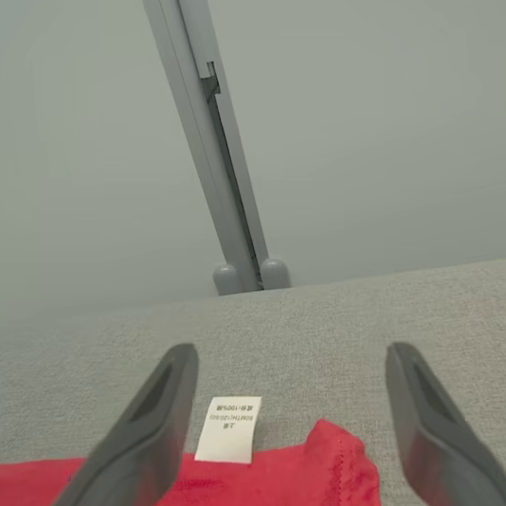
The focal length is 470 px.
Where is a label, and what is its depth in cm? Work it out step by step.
Pixel: (226, 439)
Edge pixels: (222, 462), (233, 397)
Span in the image = √((233 - 222)² + (462 - 397)²) = 66 px
Real span ≈ 2.8 cm
Distance from the camera = focal length × real span / span in the image = 470 × 2.8 / 66 = 19.9 cm
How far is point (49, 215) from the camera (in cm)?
66.5
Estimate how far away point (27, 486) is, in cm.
20.9
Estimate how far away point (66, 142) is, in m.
0.606
